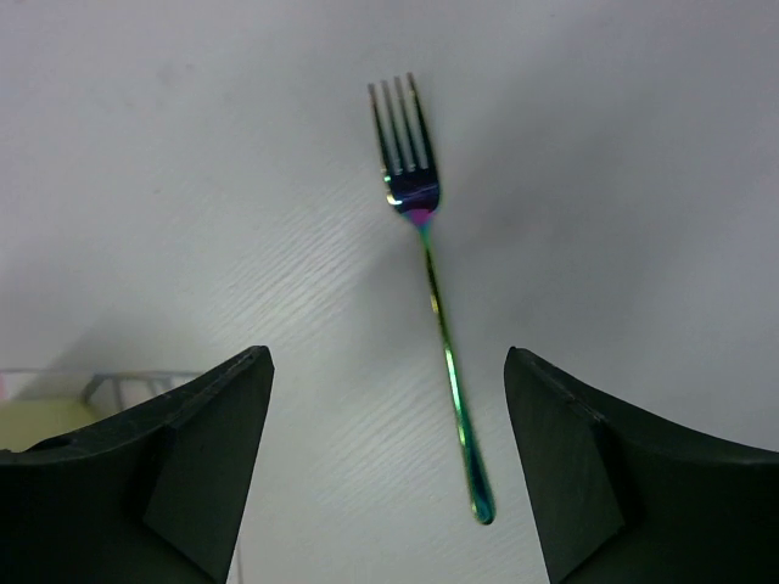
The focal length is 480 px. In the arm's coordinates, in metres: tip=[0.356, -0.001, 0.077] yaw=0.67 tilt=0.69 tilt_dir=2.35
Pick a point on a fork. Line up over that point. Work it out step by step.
Fork: at (437, 301)
Where the gripper would land: (402, 307)
Error right in the image ≈ 0.016 m
Error up in the image ≈ 0.003 m
Image right, in the arm's axes = (cos(yaw), sin(yaw)) = (cos(0.67), sin(0.67)) = (0.784, 0.621)
Image up, in the arm's axes = (-sin(yaw), cos(yaw)) = (-0.621, 0.784)
Move = error right · image right + error up · image up = 0.016 · (0.784, 0.621) + 0.003 · (-0.621, 0.784) = (0.011, 0.012) m
Target = tip + move = (0.356, -0.001) + (0.011, 0.012) = (0.367, 0.011) m
Distance to move = √(0.011² + 0.012²) = 0.016 m
Lined up already (within 0.02 m)? 0.016 < 0.02, so yes
